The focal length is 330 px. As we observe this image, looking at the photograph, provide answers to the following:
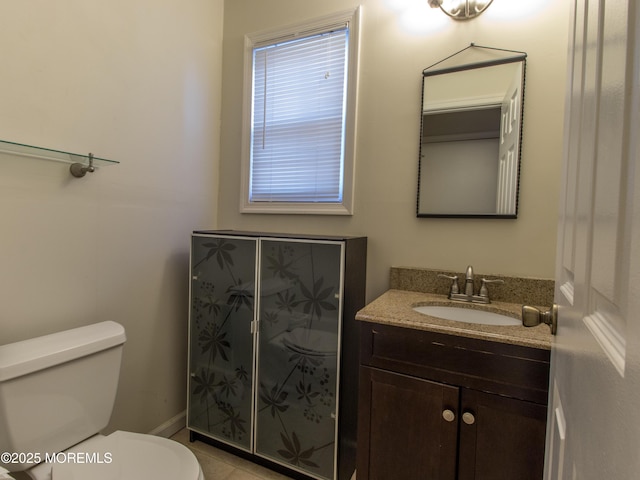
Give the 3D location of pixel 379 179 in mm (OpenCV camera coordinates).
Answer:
(325, -331, 1794)

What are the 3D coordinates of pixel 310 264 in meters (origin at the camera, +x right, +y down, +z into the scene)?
(-0.05, 0.12, 1.62)

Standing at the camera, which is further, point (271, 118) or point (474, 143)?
point (271, 118)

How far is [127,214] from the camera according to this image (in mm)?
1649

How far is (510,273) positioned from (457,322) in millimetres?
536

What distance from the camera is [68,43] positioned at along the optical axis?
138 cm

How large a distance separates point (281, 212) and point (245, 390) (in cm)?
103

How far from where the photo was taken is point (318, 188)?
196 centimetres

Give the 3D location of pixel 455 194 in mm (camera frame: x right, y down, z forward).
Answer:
(671, -225, 1624)

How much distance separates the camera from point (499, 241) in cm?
155

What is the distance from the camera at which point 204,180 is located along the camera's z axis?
2111 millimetres

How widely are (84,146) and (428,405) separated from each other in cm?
178

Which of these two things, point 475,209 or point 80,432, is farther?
point 475,209

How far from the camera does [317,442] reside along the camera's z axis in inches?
61.9

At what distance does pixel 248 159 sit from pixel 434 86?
1.18 metres

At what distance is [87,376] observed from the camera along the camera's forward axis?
1271 millimetres

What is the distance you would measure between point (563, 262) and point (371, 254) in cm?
113

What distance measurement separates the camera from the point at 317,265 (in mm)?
1602

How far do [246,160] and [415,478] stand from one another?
1.87 meters

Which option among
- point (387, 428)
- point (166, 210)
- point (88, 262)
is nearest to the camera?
point (387, 428)

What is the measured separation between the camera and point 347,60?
72.8 inches

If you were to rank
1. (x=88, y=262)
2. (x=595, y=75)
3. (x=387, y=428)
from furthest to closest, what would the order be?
(x=88, y=262) > (x=387, y=428) > (x=595, y=75)

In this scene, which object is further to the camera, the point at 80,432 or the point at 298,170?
the point at 298,170
